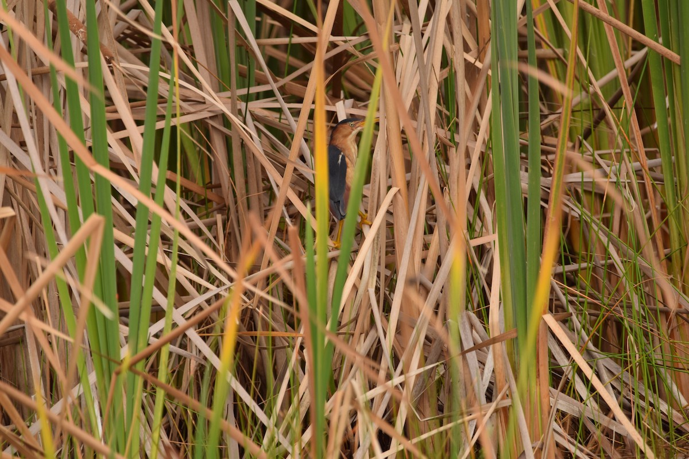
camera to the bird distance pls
1.73 m.

